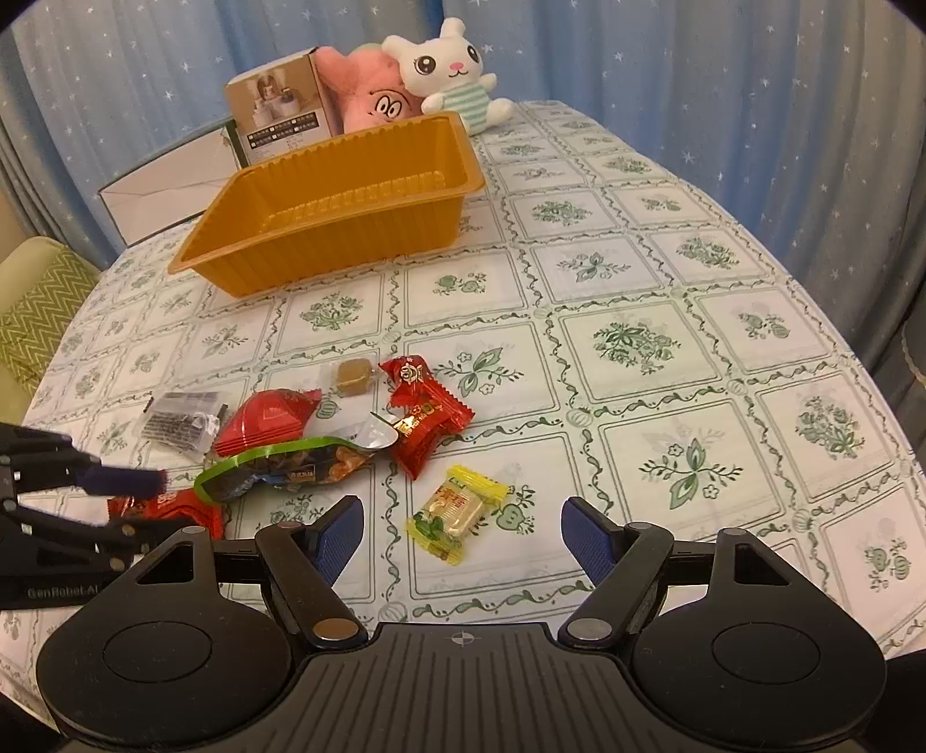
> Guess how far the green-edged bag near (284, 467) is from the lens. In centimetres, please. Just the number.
20.3
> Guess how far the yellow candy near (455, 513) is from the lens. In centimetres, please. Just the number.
18.7
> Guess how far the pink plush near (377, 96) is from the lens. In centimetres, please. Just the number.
48.1
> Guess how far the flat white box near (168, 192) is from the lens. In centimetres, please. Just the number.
49.5
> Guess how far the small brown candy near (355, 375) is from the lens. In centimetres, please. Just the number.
25.2
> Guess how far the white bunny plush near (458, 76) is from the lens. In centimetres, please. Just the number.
44.9
